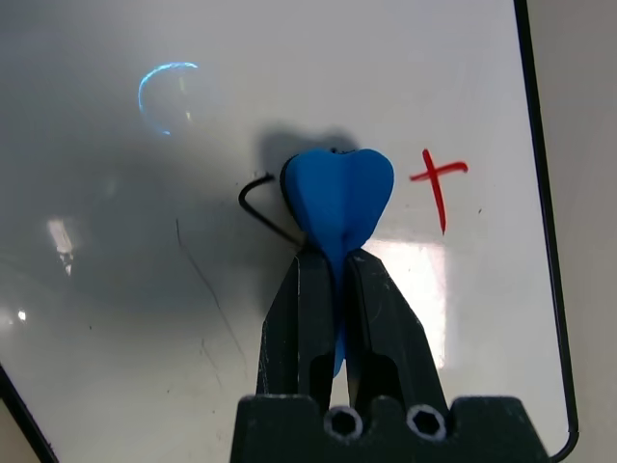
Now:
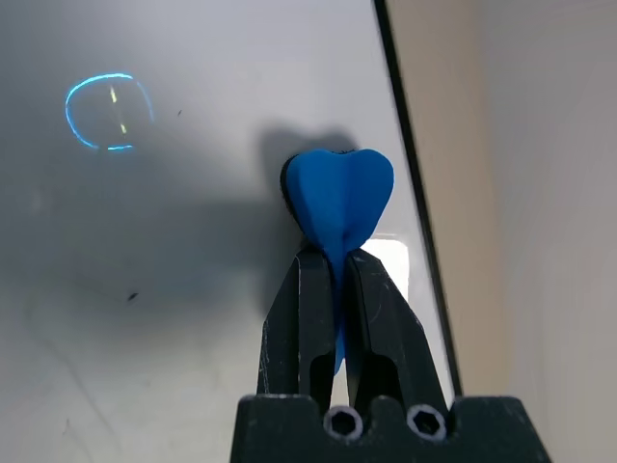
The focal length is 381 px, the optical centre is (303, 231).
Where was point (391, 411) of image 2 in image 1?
on the gripper
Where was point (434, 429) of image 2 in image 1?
on the gripper
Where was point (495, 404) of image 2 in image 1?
on the gripper
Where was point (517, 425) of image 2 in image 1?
on the gripper
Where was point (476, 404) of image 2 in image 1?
on the gripper
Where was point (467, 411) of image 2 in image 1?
on the gripper
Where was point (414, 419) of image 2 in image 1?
on the gripper
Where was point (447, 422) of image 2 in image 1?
on the gripper
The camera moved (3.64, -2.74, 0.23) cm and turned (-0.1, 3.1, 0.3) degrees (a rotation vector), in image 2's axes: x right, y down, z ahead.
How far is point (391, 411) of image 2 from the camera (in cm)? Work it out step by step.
Match in image 1: it moves with the camera, so can't triangulate
Depth by eye ~ 6.1 cm
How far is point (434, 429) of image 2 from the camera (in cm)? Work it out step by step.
Match in image 1: it moves with the camera, so can't triangulate
Depth by eye ~ 6.2 cm
